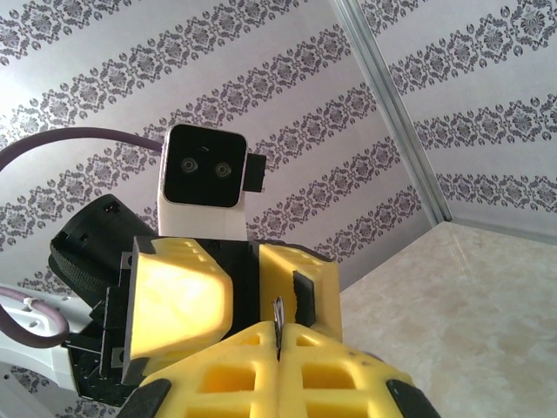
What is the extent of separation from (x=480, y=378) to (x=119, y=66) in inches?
30.18

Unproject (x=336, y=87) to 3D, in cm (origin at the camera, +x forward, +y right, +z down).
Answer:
(75.2, 12.7, -27.5)

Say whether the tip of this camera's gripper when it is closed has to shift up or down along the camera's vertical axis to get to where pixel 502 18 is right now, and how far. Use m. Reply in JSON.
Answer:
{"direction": "up", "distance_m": 0.308}

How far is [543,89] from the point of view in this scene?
47.8cm

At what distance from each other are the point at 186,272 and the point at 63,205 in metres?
0.667

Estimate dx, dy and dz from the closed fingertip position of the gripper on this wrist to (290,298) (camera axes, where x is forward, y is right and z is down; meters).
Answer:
(0.035, 0.004, -0.003)

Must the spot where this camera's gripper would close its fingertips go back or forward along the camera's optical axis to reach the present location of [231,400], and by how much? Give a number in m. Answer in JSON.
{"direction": "back", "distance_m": 0.034}

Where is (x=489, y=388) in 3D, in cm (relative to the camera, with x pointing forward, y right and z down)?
(40.4, 25.1, 21.0)

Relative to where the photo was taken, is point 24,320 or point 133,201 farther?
point 133,201

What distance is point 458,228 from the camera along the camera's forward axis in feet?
2.444

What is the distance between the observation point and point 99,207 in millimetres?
231

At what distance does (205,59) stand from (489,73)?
0.508 metres

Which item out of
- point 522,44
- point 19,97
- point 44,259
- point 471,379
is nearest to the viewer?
point 471,379

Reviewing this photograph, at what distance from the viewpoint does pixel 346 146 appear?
0.776 metres

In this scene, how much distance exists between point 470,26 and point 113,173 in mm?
669

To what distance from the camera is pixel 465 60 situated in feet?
1.853

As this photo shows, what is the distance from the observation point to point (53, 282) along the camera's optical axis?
663mm

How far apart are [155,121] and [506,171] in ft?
2.181

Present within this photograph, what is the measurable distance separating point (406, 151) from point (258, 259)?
0.725 m

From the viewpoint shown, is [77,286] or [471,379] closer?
[77,286]

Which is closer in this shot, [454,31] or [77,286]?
[77,286]

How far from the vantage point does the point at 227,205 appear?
0.638 ft

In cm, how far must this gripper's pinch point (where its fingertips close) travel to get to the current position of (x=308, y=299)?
2.4

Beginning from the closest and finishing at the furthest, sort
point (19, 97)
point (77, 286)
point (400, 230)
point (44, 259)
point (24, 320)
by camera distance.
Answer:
point (77, 286)
point (24, 320)
point (19, 97)
point (44, 259)
point (400, 230)

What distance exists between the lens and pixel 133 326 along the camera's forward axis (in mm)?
107

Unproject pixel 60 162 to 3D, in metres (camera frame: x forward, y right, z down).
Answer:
(0.639, -0.411, -0.095)

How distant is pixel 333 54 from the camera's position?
741 millimetres
